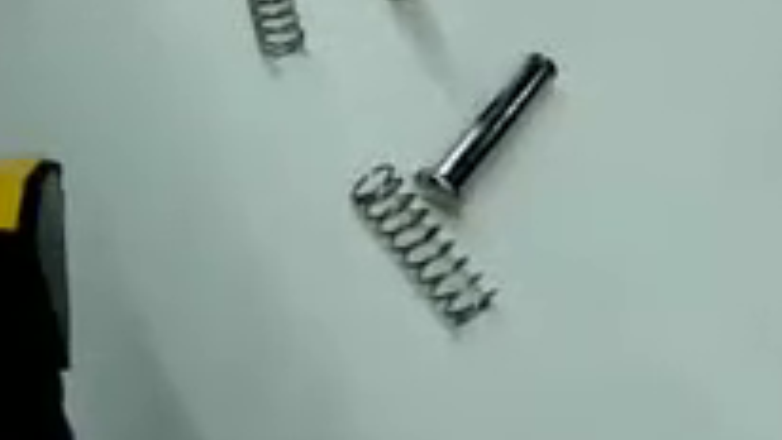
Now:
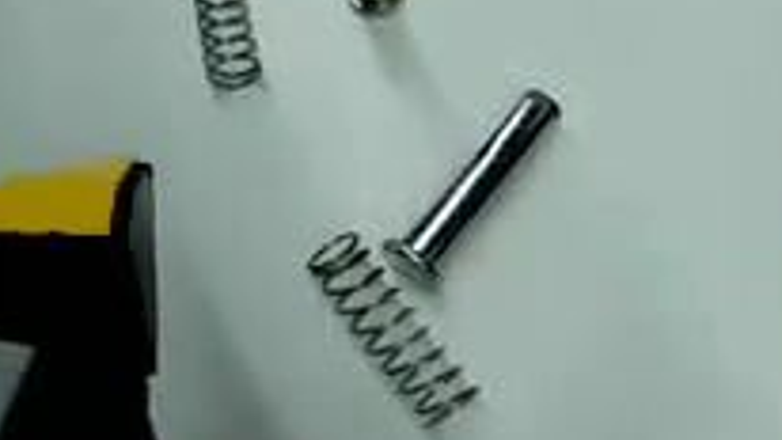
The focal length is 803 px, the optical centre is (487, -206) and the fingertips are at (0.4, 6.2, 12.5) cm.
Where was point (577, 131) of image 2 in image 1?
[569, 89]
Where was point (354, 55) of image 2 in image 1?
[383, 27]
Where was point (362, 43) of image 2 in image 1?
[389, 19]
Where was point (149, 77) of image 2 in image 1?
[203, 53]
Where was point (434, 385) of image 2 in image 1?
[459, 291]
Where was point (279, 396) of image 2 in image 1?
[319, 309]
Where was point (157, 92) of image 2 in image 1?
[211, 64]
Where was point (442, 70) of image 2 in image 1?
[457, 40]
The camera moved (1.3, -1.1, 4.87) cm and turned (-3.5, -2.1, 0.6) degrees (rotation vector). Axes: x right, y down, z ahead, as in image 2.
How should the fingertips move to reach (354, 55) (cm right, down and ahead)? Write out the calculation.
Same point in image 1: (383, 27)
Lens distortion: small
Without the rotation = (383, 27) rotated by (3.5, 2.1, -0.6) degrees = (416, -25)
Parallax in y = -25 − 55 = -80 px
Pixels from centre = -25 − (-206) = 181 px
Depth = (focal length × move down − pixels from centre × move ahead) ÷ parallax = (803 × (-1.1) − 181 × 4.87) ÷ (-80) = (-883.3 − 881.47) ÷ (-80) = -1764.77 ÷ (-80) = 22.1 cm
Right of the camera ≈ -3.8 cm
Down from the camera ≈ 7.5 cm
Offset = (right, down, depth) − fingertips = (-3.8, 7.5, 22.1) − (0.4, 6.2, 12.5) = (-4.2, 1.3, 9.6) cm
Would the fingertips close on that exact spot? no
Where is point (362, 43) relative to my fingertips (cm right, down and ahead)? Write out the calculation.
Same point in image 1: (389, 19)
Lens distortion: small
Without the rotation = (389, 19) rotated by (3.5, 2.1, -0.6) degrees = (422, -33)
Parallax in y = -33 − 43 = -76 px
Pixels from centre = -33 − (-206) = 173 px
Depth = (focal length × move down − pixels from centre × move ahead) ÷ parallax = (803 × (-1.1) − 173 × 4.87) ÷ (-76) = (-883.3 − 842.51) ÷ (-76) = -1725.81 ÷ (-76) = 22.7 cm
Right of the camera ≈ -3.7 cm
Down from the camera ≈ 7.4 cm
Offset = (right, down, depth) − fingertips = (-3.7, 7.4, 22.7) − (0.4, 6.2, 12.5) = (-4.1, 1.2, 10.2) cm
Would the fingertips close on that exact spot? no
